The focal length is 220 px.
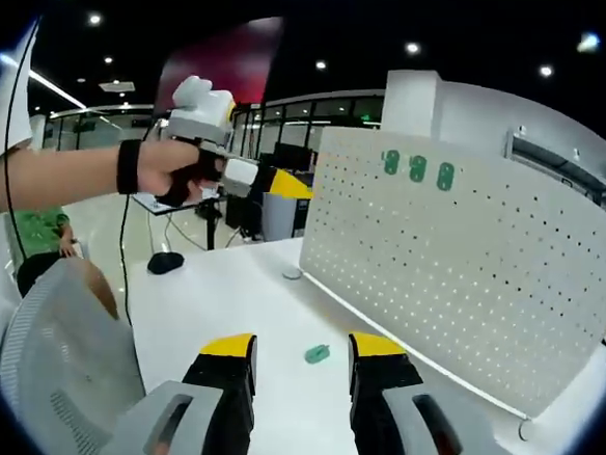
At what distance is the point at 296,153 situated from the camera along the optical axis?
3.011m

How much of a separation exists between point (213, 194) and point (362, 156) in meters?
0.541

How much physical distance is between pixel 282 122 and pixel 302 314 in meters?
5.284

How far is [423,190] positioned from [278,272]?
39.7 cm

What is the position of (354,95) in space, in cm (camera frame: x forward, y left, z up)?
(349.0, -95.7, 248.1)

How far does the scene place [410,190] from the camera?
13.18 inches

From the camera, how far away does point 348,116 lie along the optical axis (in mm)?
3755

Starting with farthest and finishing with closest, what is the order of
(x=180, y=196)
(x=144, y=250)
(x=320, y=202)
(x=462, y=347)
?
(x=144, y=250) > (x=320, y=202) > (x=462, y=347) > (x=180, y=196)

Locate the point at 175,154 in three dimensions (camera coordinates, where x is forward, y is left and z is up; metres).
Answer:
(0.192, 0.132, 0.077)

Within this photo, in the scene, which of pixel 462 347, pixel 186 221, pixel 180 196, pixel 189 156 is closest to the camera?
pixel 189 156

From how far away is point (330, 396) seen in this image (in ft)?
0.799

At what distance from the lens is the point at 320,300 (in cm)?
47.1

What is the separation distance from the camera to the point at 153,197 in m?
0.642

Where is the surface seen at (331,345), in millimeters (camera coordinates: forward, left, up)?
(346, -51, -208)

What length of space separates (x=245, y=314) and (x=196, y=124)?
338 mm

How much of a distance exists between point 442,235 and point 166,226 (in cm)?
293.9

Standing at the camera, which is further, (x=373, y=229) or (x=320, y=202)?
(x=320, y=202)

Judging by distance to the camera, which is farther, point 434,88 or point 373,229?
point 434,88

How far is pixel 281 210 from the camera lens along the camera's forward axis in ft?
8.174

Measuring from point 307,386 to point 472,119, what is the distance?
117.68 inches

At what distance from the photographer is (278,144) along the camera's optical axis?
2.866 m

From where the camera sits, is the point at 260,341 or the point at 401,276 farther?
the point at 401,276

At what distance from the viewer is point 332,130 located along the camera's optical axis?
1.483ft
